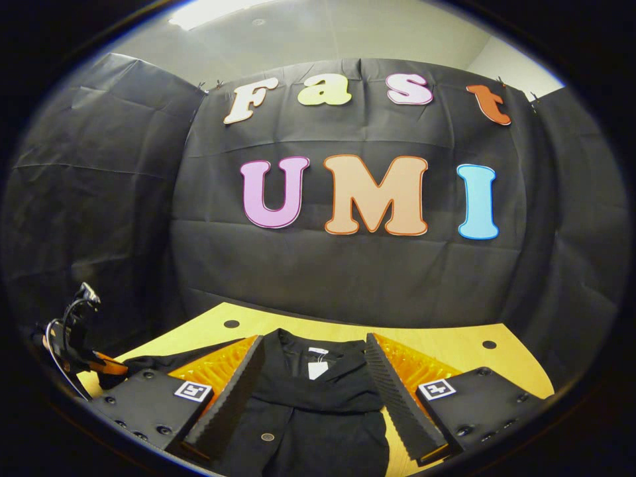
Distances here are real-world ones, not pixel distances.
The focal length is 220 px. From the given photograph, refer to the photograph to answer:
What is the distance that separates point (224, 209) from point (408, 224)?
0.713 metres

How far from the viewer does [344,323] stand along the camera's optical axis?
726 mm

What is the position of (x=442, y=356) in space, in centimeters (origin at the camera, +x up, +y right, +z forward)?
(-33.1, 32.7, 41.6)

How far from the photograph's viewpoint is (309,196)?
749mm

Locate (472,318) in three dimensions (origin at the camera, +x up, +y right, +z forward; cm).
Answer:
(-30.8, 56.9, 59.5)

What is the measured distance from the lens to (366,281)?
2.309 feet

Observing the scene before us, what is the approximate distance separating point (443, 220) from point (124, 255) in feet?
4.168

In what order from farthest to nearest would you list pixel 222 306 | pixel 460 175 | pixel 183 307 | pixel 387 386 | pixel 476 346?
pixel 183 307, pixel 222 306, pixel 460 175, pixel 476 346, pixel 387 386

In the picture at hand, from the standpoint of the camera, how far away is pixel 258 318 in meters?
0.659

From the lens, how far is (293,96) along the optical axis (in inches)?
29.81

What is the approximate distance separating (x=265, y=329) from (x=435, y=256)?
1.967ft

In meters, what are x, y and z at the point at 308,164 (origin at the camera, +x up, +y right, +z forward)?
(0.303, -0.032, 0.746)

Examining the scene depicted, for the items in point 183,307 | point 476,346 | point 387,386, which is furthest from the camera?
point 183,307

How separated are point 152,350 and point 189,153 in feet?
3.372

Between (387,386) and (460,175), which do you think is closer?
(387,386)

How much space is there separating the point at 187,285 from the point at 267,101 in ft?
3.533

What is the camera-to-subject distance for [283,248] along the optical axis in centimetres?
77.9

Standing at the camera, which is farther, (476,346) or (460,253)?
(460,253)

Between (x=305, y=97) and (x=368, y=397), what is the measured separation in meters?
1.123

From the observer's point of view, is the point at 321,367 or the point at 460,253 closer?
the point at 321,367

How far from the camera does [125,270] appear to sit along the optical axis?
68.0 cm

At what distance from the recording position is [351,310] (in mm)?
719

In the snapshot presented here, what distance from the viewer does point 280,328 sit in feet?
1.839
